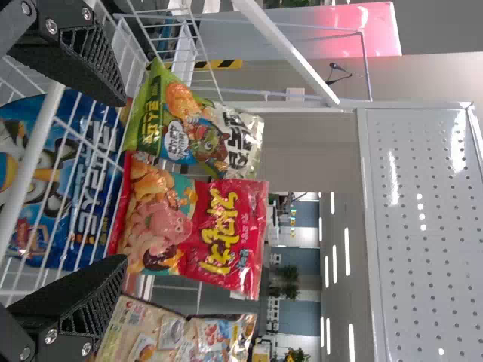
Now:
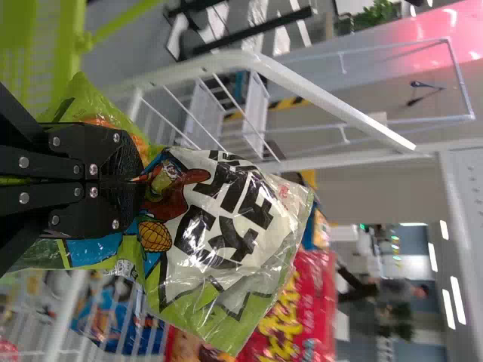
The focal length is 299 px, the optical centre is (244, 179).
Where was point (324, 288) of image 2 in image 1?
[257, 210]
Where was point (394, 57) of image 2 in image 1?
[317, 39]
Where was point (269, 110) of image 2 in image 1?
[195, 68]
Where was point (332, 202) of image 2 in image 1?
hidden
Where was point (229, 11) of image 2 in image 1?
out of view
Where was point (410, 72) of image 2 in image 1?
[328, 56]
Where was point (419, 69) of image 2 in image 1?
[334, 55]
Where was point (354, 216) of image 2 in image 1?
hidden
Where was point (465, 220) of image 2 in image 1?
[369, 161]
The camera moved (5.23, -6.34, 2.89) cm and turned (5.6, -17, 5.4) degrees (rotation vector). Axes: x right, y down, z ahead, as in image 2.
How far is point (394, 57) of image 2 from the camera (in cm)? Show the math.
Same point in image 1: (317, 39)
Lens distortion: small
Without the rotation = (317, 39) rotated by (-5.6, 17, -5.4) degrees = (402, 48)
Shift in y = 48 - 57 = -9 px, too small to triangulate
Estimated depth ≈ 186.4 cm
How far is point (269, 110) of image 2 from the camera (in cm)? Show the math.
Same point in image 1: (195, 68)
Lens distortion: small
Without the rotation = (195, 68) rotated by (-5.6, 17, -5.4) degrees = (276, 102)
Shift in y = 102 - 110 = -8 px, too small to triangulate
Estimated depth ≈ 218.0 cm
